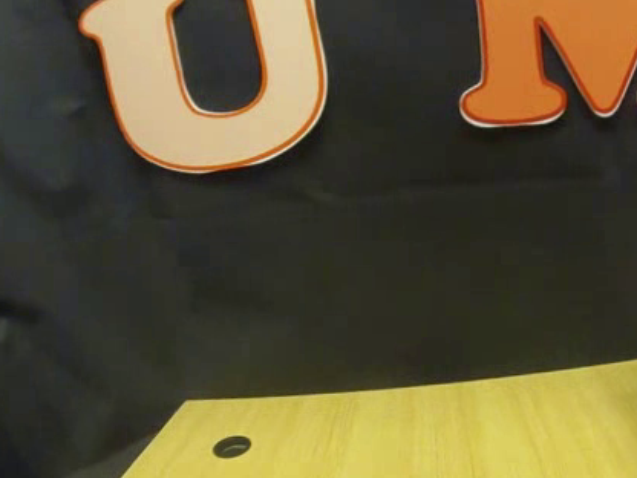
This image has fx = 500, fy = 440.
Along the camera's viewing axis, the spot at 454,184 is 0.551 m out.
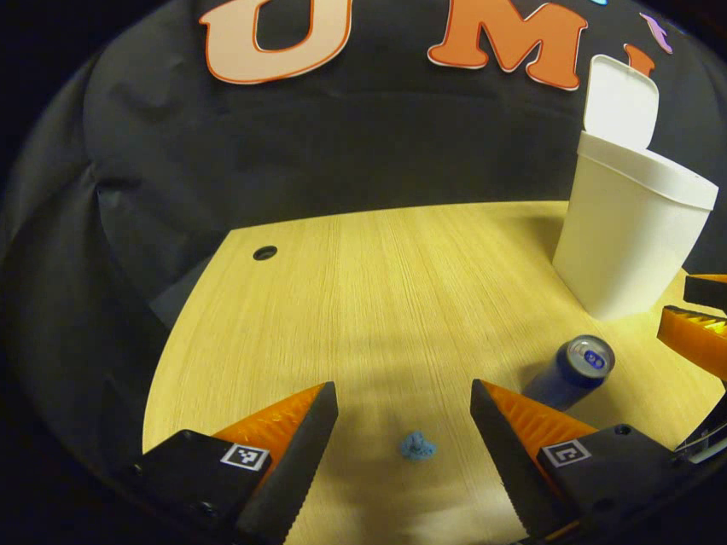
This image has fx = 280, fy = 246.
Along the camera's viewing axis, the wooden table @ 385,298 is 0.353 m out.
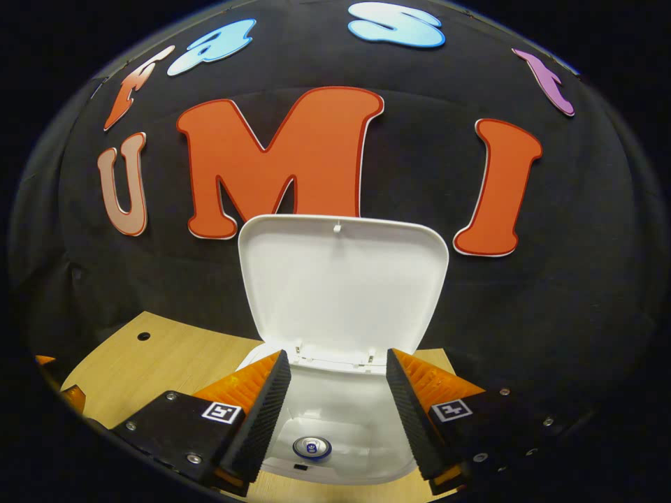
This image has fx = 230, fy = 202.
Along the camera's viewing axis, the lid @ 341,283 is 0.193 m out.
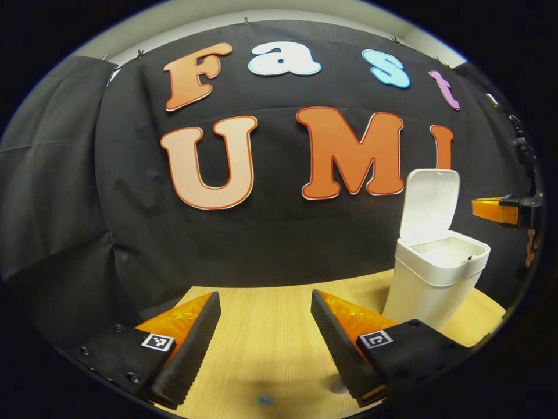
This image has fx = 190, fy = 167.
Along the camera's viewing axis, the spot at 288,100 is 0.470 m out.
